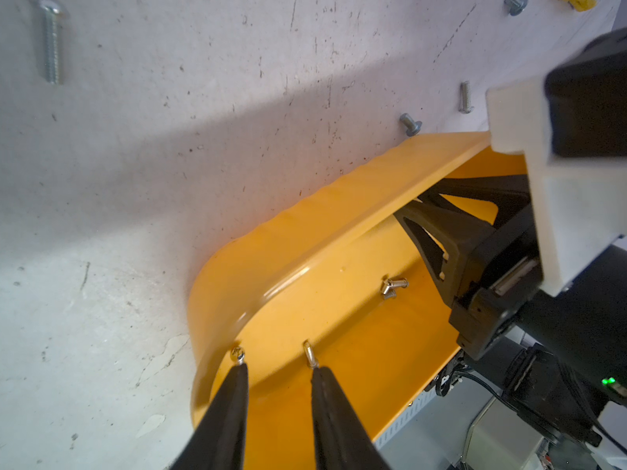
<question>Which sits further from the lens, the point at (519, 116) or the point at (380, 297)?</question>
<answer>I'd go with the point at (380, 297).</answer>
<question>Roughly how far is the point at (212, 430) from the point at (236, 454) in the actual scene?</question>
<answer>That's roughly 8 mm.</answer>
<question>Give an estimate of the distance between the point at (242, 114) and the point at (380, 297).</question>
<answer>Approximately 199 mm.</answer>
